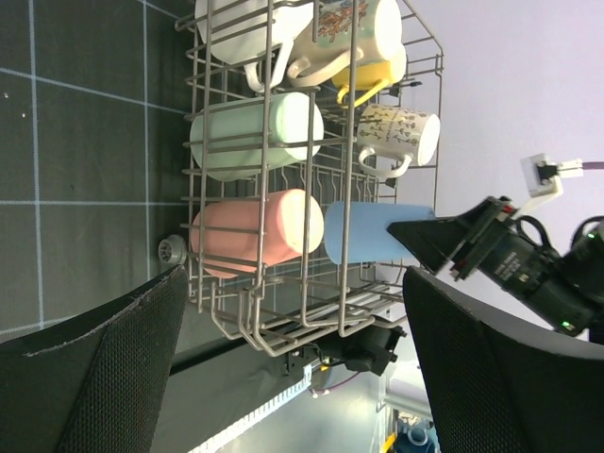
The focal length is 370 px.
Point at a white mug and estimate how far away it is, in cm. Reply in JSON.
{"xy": [401, 134], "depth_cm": 59.8}
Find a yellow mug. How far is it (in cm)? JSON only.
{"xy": [376, 75], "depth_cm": 56.7}
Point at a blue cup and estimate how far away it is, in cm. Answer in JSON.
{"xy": [372, 243], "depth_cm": 45.0}
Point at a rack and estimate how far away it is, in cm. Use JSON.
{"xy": [334, 175], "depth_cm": 70.3}
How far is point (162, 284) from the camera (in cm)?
12.0
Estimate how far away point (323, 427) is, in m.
0.704
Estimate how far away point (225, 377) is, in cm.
50.1
